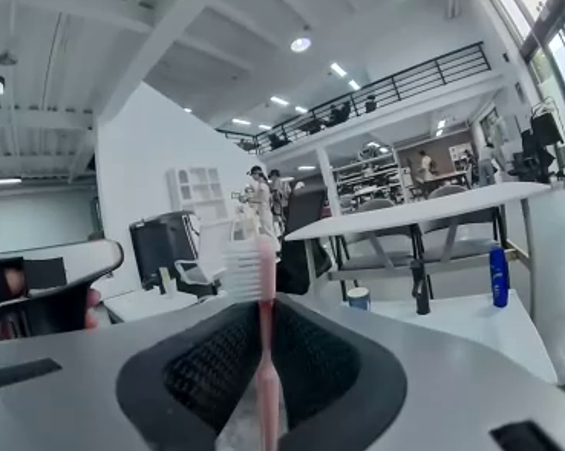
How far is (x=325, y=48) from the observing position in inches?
203.23

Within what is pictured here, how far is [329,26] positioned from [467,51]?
11.954 ft

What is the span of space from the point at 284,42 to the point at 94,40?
6.15 m

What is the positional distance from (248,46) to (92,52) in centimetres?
562.2

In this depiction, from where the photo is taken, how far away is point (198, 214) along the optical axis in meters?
3.79

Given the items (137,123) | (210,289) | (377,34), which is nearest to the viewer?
(210,289)

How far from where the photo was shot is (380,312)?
0.76m

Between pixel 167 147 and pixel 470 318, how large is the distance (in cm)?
409.6

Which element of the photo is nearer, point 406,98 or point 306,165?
point 406,98

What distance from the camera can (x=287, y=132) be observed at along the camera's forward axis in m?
6.92

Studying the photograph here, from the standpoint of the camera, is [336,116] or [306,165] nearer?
[336,116]

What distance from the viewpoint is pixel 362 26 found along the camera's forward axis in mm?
4483

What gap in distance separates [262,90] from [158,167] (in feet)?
16.06

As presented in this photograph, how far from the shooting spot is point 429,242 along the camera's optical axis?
1.36 m

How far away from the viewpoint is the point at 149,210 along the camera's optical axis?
299.5 cm

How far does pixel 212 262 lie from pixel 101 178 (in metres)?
1.62

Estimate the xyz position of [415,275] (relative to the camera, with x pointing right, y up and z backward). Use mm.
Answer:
(400, -162, -655)

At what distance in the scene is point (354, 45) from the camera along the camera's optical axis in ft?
15.80

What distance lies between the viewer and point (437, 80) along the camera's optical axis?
410.0cm

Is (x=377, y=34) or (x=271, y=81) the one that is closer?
(x=377, y=34)

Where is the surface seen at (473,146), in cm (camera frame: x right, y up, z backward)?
(496.9, 183.3, -474.9)

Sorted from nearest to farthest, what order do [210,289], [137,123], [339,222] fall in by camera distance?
1. [339,222]
2. [210,289]
3. [137,123]

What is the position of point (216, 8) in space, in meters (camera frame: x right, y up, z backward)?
(-1.503, 4.922, -3.726)
